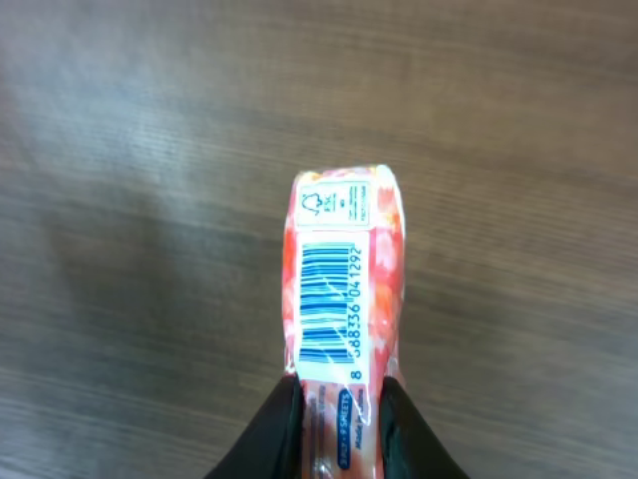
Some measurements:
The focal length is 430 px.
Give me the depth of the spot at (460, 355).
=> 18.1 centimeters.
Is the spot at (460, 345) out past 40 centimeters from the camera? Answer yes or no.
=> No.
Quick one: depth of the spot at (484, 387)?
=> 17.8 centimeters.
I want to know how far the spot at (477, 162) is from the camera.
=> 19.3 centimeters.
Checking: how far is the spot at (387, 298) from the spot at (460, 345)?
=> 10.4 centimeters.
